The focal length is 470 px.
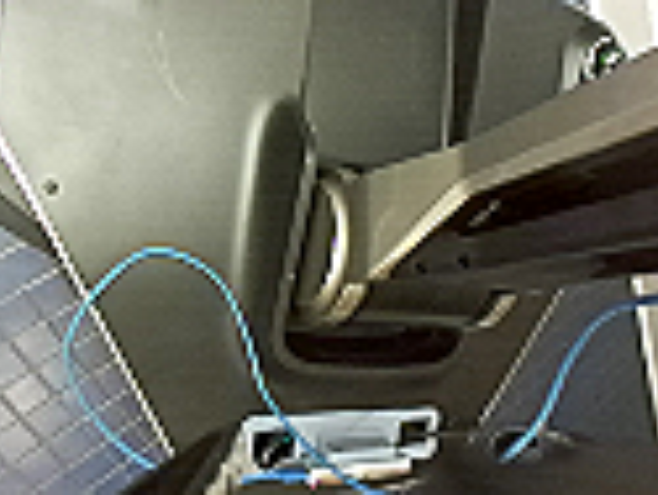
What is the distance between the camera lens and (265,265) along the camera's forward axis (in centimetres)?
37.7

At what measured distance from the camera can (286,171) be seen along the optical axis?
368 millimetres

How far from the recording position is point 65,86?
0.315m

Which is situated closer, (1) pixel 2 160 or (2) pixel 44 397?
(1) pixel 2 160

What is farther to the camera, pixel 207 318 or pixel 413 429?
pixel 413 429

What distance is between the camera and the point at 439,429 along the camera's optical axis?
0.507m

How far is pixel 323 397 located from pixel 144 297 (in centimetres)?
18.8

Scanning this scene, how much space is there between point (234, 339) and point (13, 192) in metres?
0.193

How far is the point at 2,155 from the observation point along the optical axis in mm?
301

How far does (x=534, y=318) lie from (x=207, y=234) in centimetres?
38.6

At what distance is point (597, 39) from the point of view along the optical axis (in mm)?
553

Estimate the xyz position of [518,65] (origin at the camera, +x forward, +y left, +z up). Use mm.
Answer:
(510, -197, 189)

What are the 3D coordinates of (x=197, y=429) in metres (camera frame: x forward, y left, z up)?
(0.376, 0.108, -0.149)

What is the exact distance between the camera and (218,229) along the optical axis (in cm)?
36.9

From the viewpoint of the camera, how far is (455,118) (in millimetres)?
500

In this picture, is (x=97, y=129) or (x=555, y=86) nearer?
(x=97, y=129)

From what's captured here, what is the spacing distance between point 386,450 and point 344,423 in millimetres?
45

